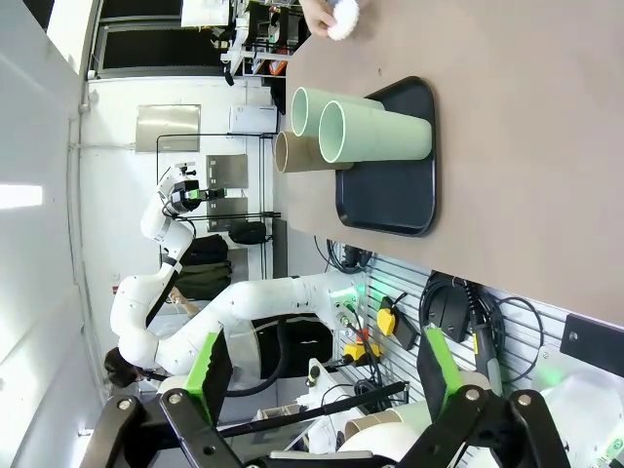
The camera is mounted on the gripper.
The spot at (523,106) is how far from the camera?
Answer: about 0.35 metres
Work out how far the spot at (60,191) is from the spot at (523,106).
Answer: about 4.22 metres
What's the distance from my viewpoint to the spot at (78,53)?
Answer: about 3.19 metres
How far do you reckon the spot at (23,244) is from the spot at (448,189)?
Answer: about 3.34 metres
